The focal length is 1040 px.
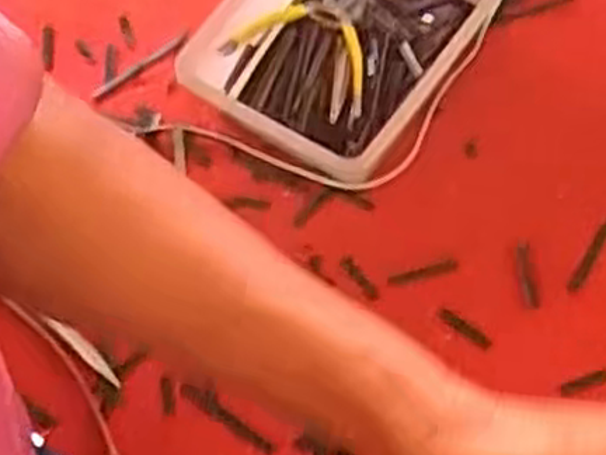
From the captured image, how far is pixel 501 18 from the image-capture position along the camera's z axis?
1014 millimetres

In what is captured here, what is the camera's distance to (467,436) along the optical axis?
12.69 inches

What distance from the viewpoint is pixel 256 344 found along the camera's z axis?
1.168 feet

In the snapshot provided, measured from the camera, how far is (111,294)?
374 millimetres

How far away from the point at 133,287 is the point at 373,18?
0.690m

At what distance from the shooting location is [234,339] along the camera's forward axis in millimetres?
359

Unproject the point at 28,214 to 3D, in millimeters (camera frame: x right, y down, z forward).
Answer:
(-95, -5, 371)

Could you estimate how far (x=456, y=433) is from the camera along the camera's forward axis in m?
0.323

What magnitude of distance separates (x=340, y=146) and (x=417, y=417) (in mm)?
611

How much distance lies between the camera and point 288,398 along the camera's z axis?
0.358 meters

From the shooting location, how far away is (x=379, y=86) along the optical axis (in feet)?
3.105

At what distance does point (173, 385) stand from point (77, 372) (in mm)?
91

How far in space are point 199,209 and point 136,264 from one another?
31 millimetres

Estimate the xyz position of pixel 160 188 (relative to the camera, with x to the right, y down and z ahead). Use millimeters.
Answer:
(-51, -14, 383)

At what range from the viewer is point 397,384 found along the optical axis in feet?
1.080

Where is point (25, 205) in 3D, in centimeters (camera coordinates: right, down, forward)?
(-9.6, -0.8, 37.1)

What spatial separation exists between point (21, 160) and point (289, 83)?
2.084ft
